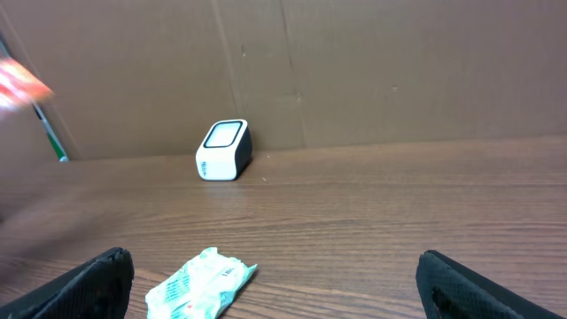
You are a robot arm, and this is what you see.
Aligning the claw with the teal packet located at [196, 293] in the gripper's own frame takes 9.0 cm left and 18.3 cm down.
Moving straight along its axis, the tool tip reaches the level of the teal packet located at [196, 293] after 14.1 cm.
